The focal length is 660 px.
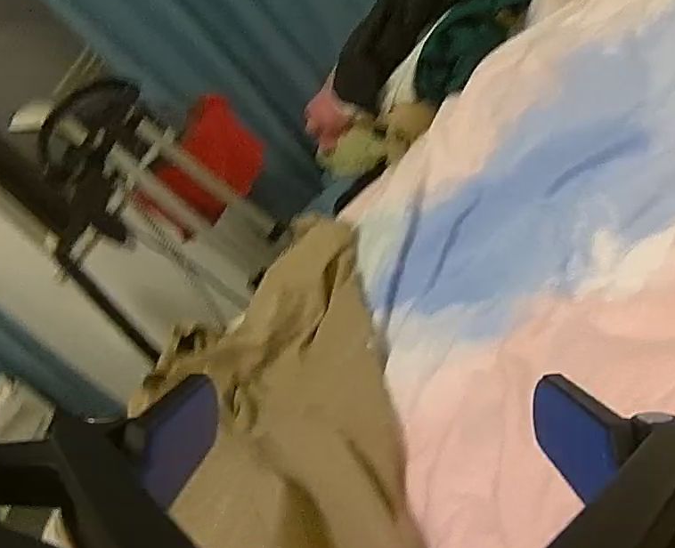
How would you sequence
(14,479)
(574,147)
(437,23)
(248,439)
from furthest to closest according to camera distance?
(437,23), (248,439), (574,147), (14,479)

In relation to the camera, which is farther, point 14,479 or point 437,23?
point 437,23

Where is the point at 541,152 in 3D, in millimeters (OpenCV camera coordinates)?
(168, -99, 520)

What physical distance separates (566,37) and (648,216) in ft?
0.877

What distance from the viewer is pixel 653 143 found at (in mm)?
403

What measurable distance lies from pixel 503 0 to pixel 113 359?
1.642 meters

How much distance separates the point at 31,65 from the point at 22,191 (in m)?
0.410

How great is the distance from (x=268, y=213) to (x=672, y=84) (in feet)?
4.414

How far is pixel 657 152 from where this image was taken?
0.395 meters

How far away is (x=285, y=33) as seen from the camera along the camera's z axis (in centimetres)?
162.6

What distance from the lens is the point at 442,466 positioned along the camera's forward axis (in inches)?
15.01

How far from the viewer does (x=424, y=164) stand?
679 millimetres

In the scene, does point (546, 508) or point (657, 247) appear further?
point (657, 247)

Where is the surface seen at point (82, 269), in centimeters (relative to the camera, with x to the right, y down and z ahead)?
(-55.9, -0.3, 137.8)

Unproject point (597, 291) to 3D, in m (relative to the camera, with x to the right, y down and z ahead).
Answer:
(0.156, 0.012, 0.377)

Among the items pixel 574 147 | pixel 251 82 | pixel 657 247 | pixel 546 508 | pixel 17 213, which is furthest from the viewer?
pixel 17 213

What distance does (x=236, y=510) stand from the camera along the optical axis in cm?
48.8

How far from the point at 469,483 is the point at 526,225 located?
20.8 centimetres

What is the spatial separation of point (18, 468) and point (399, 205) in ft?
1.992

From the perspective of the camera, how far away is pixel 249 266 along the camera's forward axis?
4.417 ft

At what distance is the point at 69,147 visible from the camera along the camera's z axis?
121.7 cm

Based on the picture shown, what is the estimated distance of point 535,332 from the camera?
396mm

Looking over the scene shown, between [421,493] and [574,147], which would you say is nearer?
[421,493]
